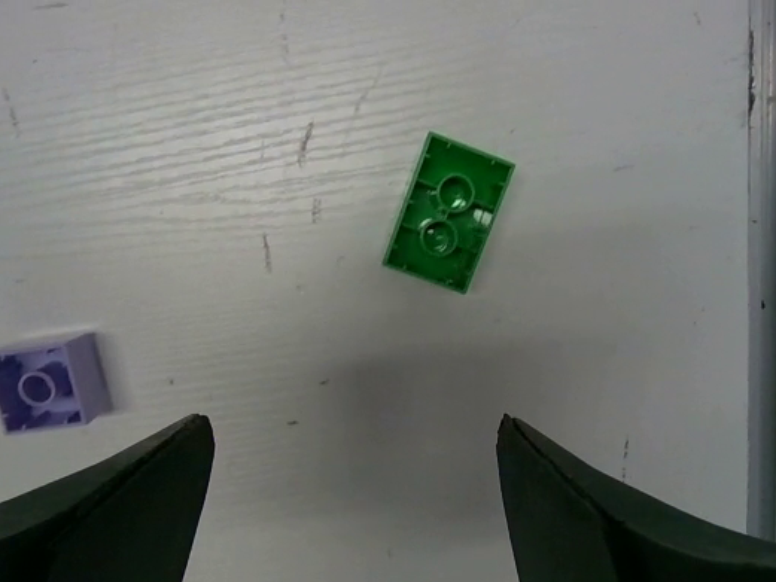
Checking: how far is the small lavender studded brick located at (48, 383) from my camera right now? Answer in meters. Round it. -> It's about 0.21 m away.
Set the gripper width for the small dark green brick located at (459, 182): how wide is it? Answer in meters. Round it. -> 0.03 m wide.
